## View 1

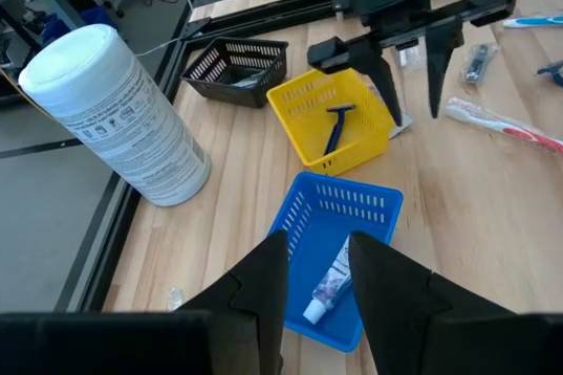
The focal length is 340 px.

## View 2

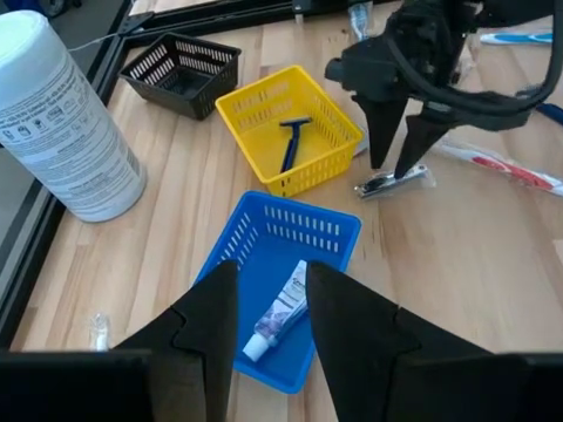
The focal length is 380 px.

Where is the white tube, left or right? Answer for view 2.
left
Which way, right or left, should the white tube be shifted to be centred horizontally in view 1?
right
